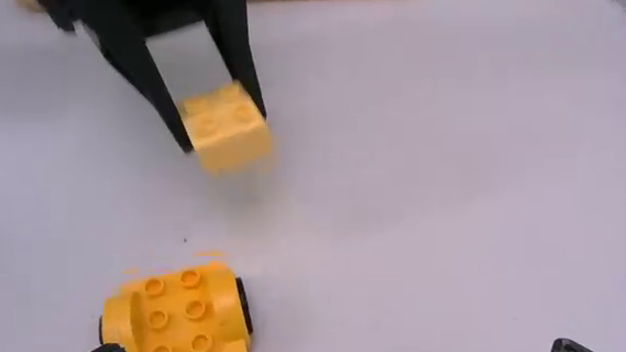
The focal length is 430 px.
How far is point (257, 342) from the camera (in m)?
0.204
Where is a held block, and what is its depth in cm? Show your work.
Position in the image: (226, 129)
Edge pixels: (192, 141), (260, 114)
Apparent span = √((260 − 192)² + (141 − 114)²) = 73 px
Real span ≈ 3.2 cm
Distance from the camera = focal length × real span / apparent span = 430 × 3.2 / 73 = 18.8 cm
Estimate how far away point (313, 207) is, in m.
0.255
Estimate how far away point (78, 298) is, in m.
0.210
